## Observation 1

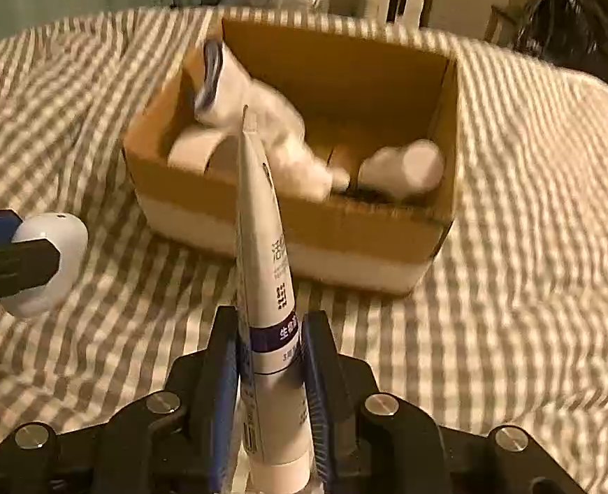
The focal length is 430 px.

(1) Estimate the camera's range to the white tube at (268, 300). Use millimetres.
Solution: I'd say 100 mm.
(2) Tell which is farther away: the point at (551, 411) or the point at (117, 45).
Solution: The point at (117, 45), I'd say.
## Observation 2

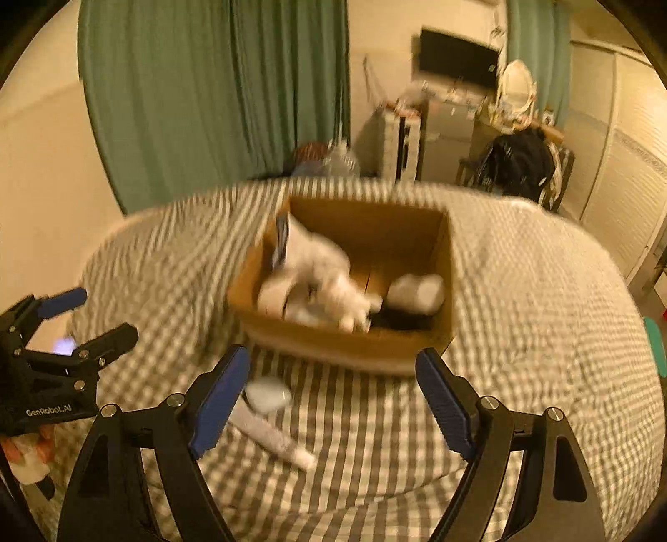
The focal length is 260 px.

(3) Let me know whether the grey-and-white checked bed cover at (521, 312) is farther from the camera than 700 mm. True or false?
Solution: False.
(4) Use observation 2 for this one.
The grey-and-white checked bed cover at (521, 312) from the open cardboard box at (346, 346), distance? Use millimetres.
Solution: Looks like 291 mm.
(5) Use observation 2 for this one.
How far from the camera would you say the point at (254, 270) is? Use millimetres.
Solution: Roughly 279 mm from the viewpoint.
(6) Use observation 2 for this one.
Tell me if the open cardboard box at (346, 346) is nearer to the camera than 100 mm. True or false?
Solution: False.
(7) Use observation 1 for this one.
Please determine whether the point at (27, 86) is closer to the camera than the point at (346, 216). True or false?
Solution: False.
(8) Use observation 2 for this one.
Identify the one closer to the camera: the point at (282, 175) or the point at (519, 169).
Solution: That's the point at (519, 169).
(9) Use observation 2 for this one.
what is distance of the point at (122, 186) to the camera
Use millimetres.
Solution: Around 683 mm.
